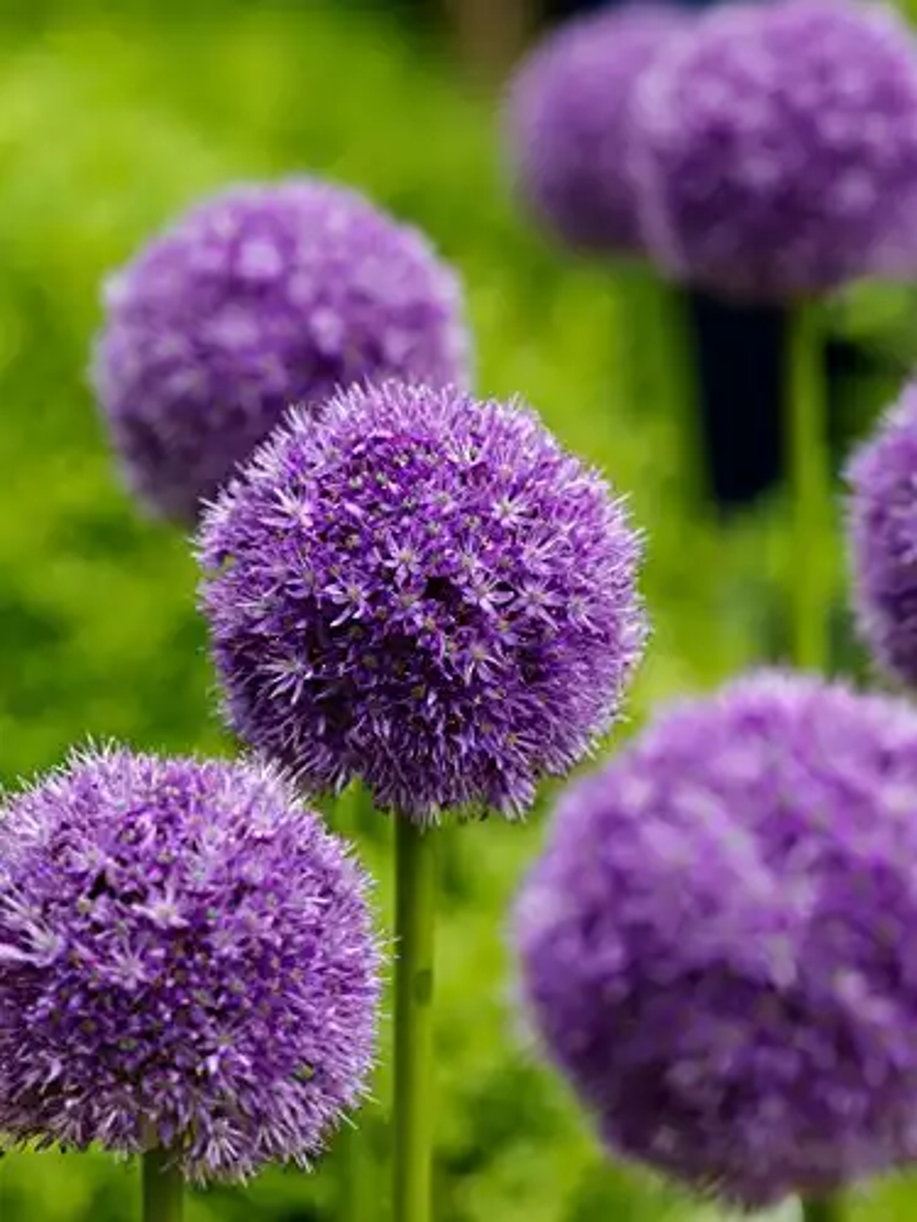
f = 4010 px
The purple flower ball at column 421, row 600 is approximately 0.11 m in width.
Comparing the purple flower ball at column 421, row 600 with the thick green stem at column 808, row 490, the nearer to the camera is the purple flower ball.
